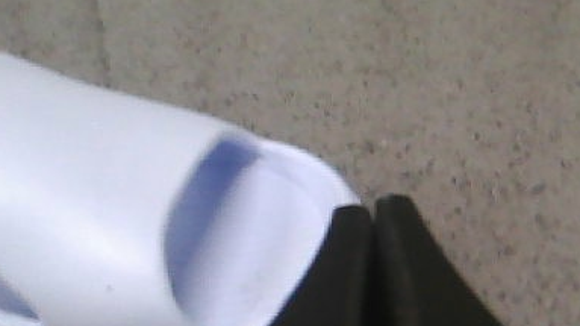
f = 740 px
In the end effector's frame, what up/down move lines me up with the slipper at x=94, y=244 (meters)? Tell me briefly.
It's 0.034 meters down.

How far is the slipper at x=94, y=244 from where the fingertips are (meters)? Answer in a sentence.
The gap between the jaw tips and the slipper at x=94, y=244 is about 0.091 meters.

